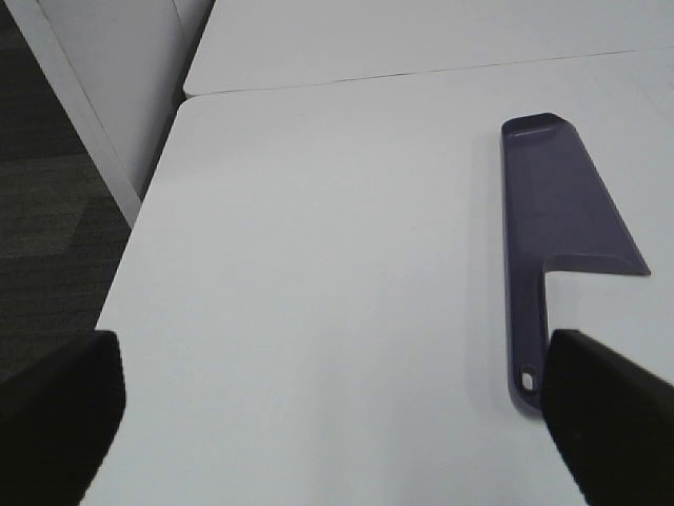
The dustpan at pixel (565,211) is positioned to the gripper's right.
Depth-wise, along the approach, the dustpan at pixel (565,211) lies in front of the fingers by 14.2 inches.
